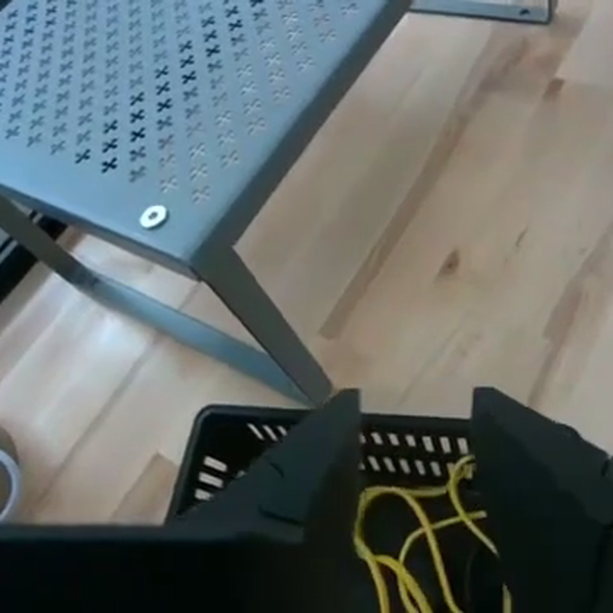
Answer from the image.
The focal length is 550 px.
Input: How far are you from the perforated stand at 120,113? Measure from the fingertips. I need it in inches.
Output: 6.9 in
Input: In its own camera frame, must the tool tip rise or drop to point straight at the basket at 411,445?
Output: down
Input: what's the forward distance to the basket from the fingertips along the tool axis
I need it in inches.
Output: 3.7 in
